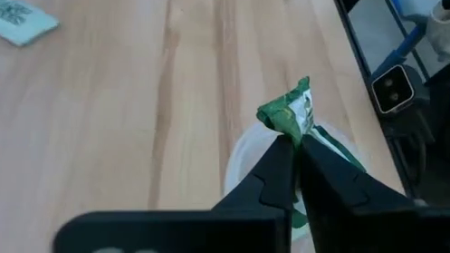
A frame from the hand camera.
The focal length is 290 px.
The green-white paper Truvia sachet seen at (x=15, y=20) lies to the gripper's left.
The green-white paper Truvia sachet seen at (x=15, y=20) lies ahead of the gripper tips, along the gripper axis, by 0.114 meters.
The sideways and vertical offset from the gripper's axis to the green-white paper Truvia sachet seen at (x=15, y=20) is 0.188 meters left and 0.033 meters up.
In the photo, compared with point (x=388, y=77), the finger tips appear lower.
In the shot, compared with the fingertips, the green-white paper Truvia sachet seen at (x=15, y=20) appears higher.
